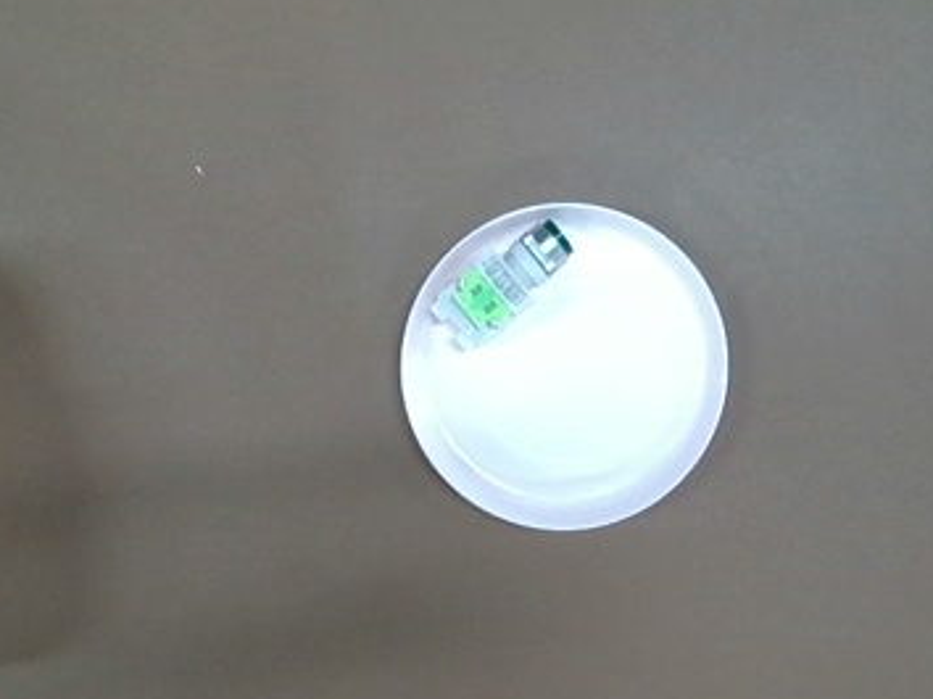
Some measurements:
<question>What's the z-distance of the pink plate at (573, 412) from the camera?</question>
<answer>Roughly 595 mm</answer>
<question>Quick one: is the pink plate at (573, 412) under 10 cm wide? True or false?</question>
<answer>False</answer>
